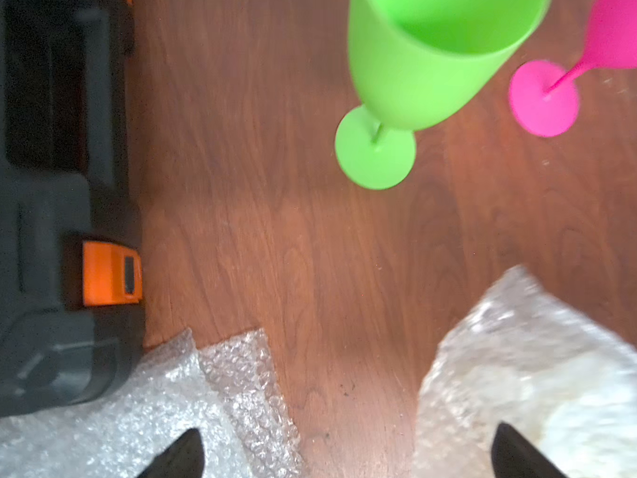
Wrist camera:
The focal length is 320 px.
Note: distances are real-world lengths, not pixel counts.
Kindly provide the distance between the point at column 437, row 164 and the point at column 232, row 396. Round it. approximately 25 centimeters
Between the point at column 48, row 340 and the point at column 232, row 396, how much farther out is the latter? Round it. approximately 7 centimeters
What depth would a depth sensor at the camera report for the point at column 437, row 164? Round it. approximately 28 centimeters
